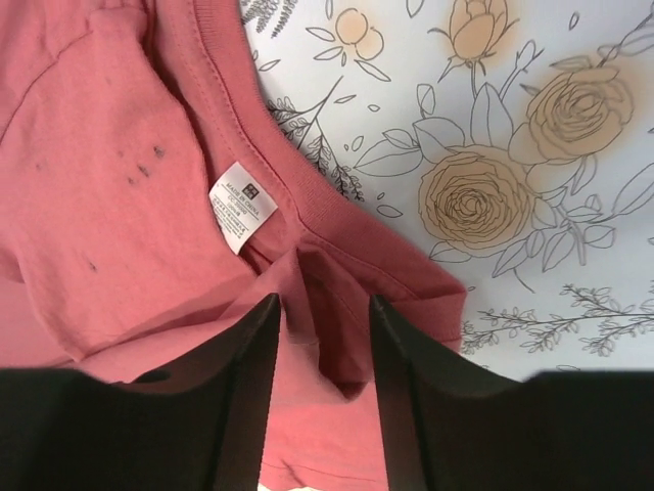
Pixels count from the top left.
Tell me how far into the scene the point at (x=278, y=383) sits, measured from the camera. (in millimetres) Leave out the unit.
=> 169
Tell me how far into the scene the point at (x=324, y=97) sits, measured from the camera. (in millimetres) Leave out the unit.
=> 142
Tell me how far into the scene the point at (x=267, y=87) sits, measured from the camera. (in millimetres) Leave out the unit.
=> 148
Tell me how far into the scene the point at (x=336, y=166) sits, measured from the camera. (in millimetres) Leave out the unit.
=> 154
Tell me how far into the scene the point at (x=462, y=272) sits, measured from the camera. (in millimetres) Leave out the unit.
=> 157
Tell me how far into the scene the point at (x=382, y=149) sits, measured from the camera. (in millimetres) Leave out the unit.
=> 144
